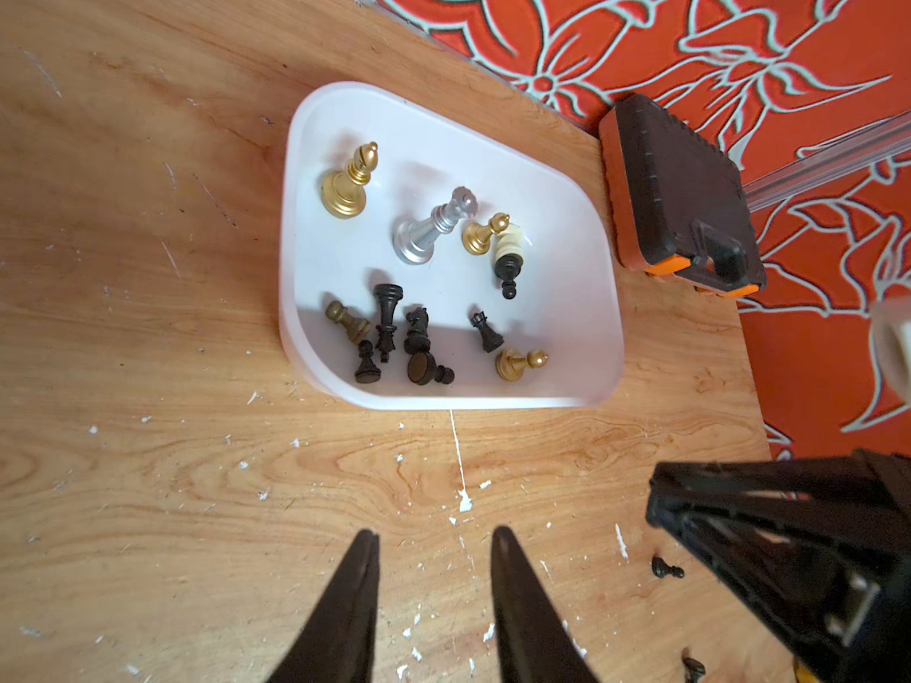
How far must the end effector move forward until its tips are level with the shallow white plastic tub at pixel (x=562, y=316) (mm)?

approx. 234 millimetres

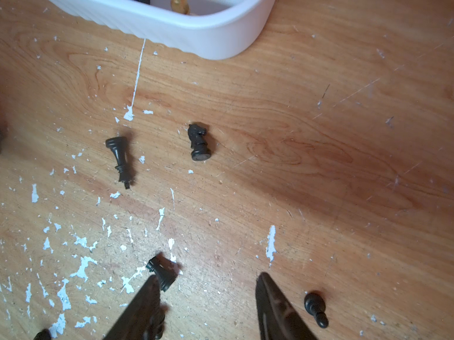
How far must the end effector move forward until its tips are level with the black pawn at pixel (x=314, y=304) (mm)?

approx. 34 millimetres

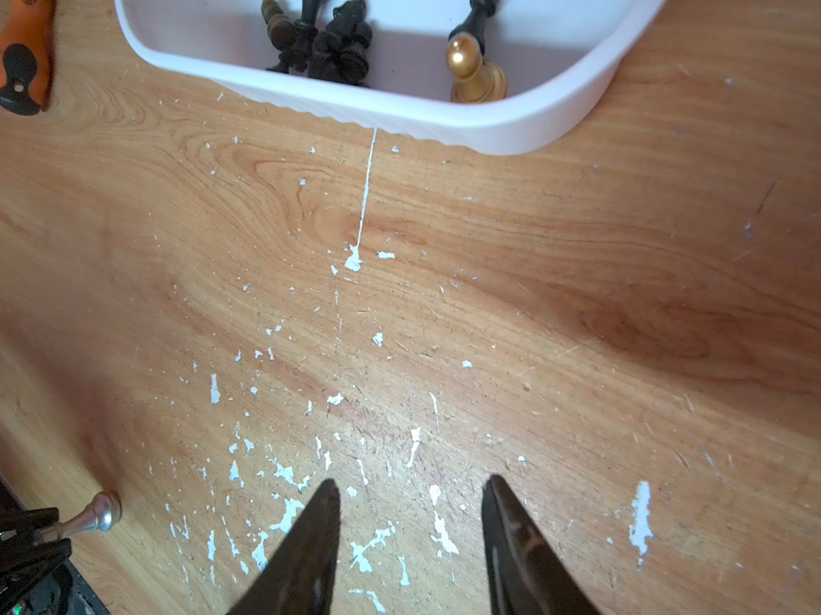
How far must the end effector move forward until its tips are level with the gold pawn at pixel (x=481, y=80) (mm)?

approx. 107 millimetres

